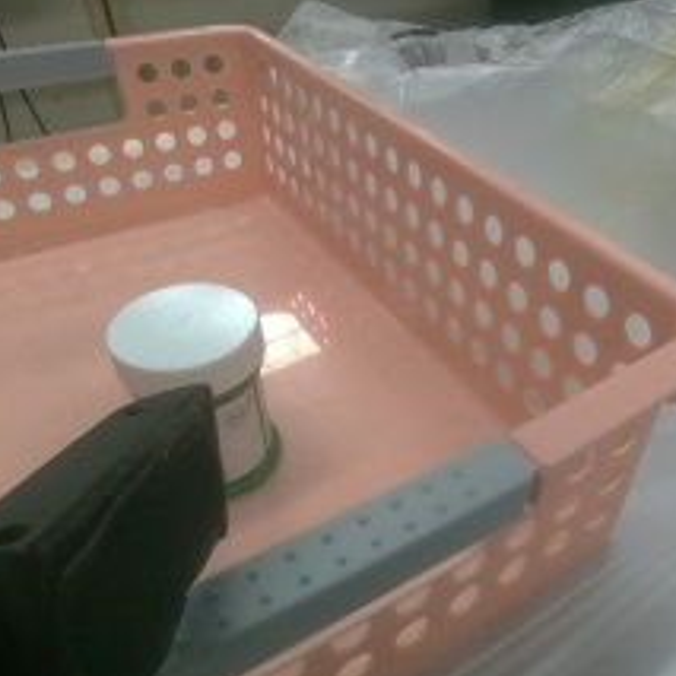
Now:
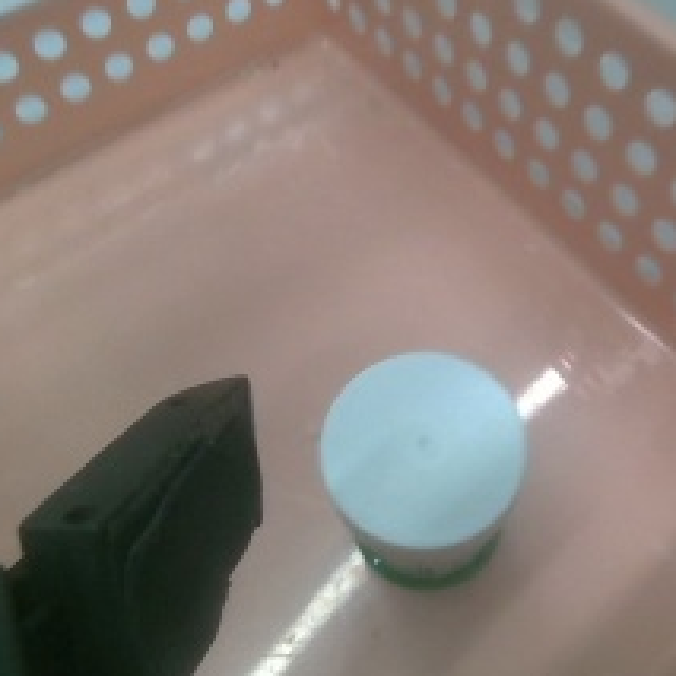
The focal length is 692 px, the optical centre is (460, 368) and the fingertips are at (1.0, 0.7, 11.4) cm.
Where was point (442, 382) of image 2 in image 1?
[213, 297]
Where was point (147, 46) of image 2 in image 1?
[133, 177]
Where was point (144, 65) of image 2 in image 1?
[128, 189]
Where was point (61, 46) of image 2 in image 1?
[72, 164]
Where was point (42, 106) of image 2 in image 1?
[48, 201]
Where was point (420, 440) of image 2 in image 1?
[182, 318]
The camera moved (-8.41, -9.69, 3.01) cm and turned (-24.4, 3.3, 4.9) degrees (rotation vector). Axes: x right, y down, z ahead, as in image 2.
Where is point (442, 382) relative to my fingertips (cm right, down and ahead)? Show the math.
In image 1: (213, 297)
Lens distortion: small
Without the rotation = (213, 297) rotated by (24.4, -3.3, -4.9) degrees = (106, -13)
Parallax in y = -13 - 382 = -395 px
Pixels from centre = -13 - 368 = -381 px
Depth = (focal length · move down - pixels from centre · move ahead) / parallax = (692 · (-9.69) - (-381) · 3.01) / (-395) = (-6705.48 - (-1146.81)) / (-395) = -5558.67 / (-395) = 14.1 cm
Right of the camera = (x - centre x) · depth / focal length = (442 - 460) · 14.1 / 692 = -0.4 cm
Down from the camera = (y - centre y) · depth / focal length = (382 - 368) · 14.1 / 692 = 0.3 cm
Offset = (right, down, depth) - fingertips = (-0.4, 0.3, 14.1) - (1.0, 0.7, 11.4) = (-1.4, -0.4, 2.7) cm
Between the fingers? no
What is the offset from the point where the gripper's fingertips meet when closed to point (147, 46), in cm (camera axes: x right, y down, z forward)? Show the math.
In image 1: (133, 177)
Lens distortion: small
Without the rotation = (133, 177) rotated by (24.4, -3.3, -4.9) degrees = (-42, -180)
Parallax in y = -180 - 46 = -226 px
Pixels from centre = -180 - 368 = -548 px
Depth = (focal length · move down - pixels from centre · move ahead) / parallax = (692 · (-9.69) - (-548) · 3.01) / (-226) = (-6705.48 - (-1649.48)) / (-226) = -5056 / (-226) = 22.4 cm
Right of the camera ≈ -10.3 cm
Down from the camera ≈ -10.6 cm
Offset = (right, down, depth) - fingertips = (-10.3, -10.6, 22.4) - (1.0, 0.7, 11.4) = (-11.3, -11.3, 11.0) cm
Between the fingers? no
